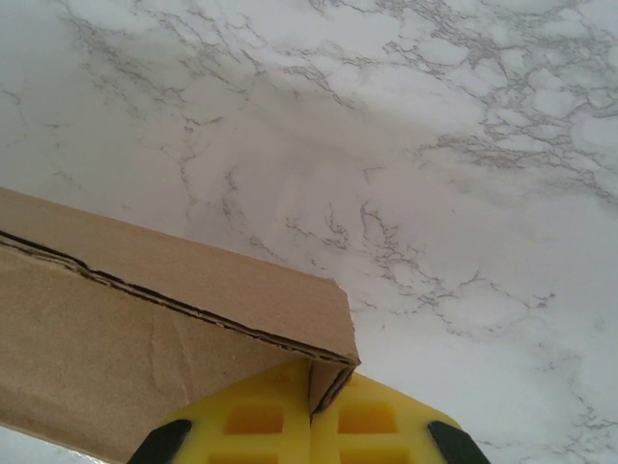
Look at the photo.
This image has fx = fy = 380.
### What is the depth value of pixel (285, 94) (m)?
~0.295 metres.

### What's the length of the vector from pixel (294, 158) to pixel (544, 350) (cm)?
~22.0 centimetres.

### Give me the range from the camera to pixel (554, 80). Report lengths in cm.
~29.8 centimetres.

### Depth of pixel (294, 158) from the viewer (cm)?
~28.4 centimetres.

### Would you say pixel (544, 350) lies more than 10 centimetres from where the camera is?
Yes.

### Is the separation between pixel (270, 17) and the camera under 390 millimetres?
Yes.

